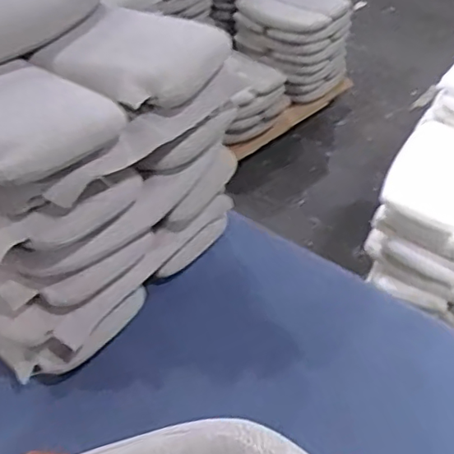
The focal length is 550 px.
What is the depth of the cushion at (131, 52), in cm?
84.8
